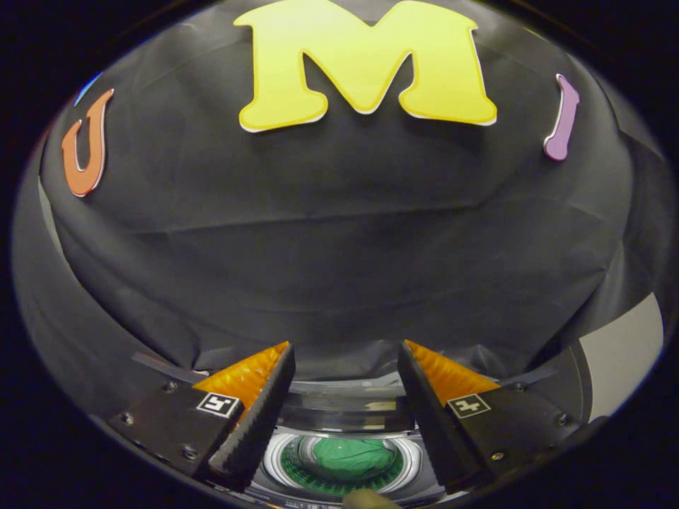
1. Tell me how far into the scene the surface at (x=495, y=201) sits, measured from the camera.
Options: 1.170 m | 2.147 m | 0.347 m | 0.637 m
0.347 m
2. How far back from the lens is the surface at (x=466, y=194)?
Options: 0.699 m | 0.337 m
0.337 m
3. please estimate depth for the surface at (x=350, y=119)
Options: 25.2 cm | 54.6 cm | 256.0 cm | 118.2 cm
25.2 cm
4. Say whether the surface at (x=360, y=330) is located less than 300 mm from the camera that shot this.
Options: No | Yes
No
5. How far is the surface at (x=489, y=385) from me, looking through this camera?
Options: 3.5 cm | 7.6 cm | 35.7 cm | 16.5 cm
7.6 cm
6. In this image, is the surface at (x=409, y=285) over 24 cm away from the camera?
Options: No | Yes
Yes
